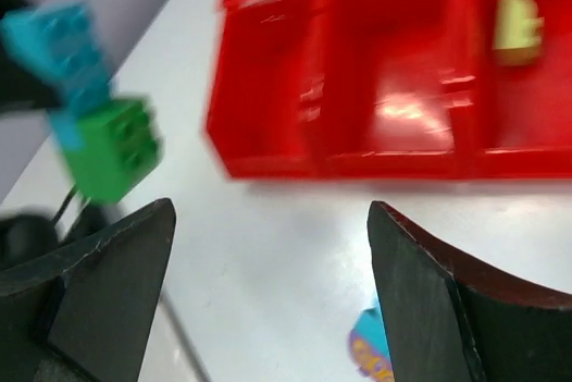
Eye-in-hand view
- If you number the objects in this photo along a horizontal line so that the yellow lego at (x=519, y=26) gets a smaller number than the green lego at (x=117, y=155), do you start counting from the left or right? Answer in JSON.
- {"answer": "right"}
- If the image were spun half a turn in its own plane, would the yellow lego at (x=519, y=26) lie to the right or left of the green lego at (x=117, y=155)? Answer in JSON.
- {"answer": "left"}
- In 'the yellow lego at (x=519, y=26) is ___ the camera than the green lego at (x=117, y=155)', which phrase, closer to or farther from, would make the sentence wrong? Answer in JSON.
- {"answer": "closer to"}
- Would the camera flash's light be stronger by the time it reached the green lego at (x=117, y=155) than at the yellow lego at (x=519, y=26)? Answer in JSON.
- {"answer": "yes"}
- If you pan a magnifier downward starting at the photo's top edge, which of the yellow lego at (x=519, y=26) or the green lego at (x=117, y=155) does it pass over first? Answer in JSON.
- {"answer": "the yellow lego"}
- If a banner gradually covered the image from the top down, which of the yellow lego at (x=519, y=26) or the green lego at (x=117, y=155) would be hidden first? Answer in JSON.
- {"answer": "the yellow lego"}
